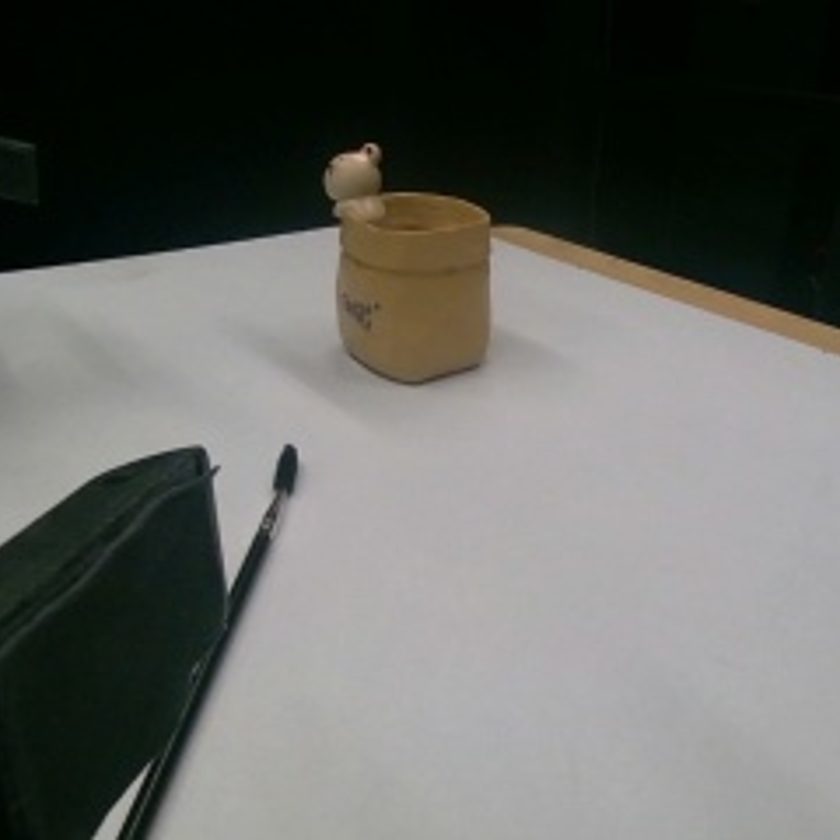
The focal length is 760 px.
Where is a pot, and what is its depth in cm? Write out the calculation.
Pixel: (414, 285)
Endpoints: (336, 270), (489, 254)
Apparent span = √((489 - 336)² + (270 - 254)²) = 154 px
Actual span ≈ 7.7 cm
Depth = focal length × actual span / apparent span = 760 × 7.7 / 154 = 38.0 cm
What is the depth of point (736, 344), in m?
0.45
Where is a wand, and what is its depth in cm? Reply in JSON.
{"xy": [264, 540], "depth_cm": 25.7}
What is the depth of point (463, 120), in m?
1.03
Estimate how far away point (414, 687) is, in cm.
20.9
